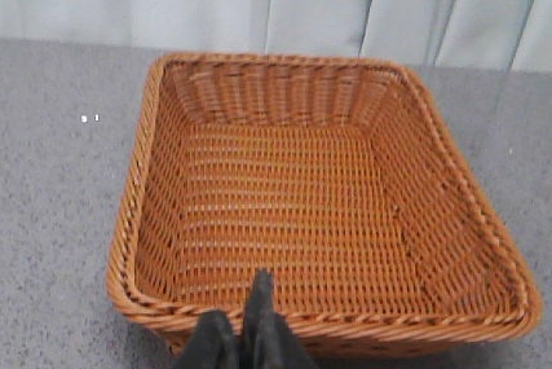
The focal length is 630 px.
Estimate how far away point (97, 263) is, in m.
0.449
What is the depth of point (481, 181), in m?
0.570
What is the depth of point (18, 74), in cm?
67.8
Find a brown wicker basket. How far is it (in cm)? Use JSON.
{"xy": [317, 171], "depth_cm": 54.4}
